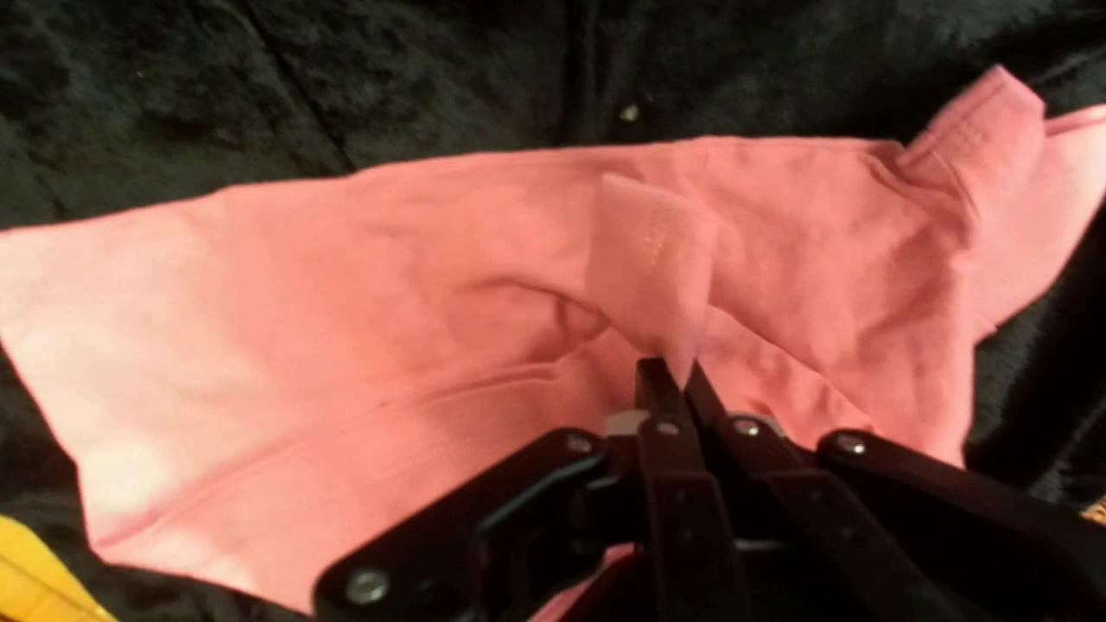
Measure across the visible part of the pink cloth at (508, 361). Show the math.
True size ≈ 29.7 cm
Edge pixels: (52, 432), (1056, 277)
Apparent size = √((1056 − 52)² + (432 − 277)²) = 1016 px
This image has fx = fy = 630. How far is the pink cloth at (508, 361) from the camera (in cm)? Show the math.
Depth = focal length × true size ÷ apparent size = 630 × 29.7 ÷ 1016 = 18.4 cm
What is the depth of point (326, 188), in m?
0.18
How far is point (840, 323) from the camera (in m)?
0.19
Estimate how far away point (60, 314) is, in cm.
17.8
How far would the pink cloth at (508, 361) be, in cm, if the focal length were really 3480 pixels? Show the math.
Depth = focal length × true size ÷ apparent size = 3480 × 29.7 ÷ 1016 = 101.7 cm
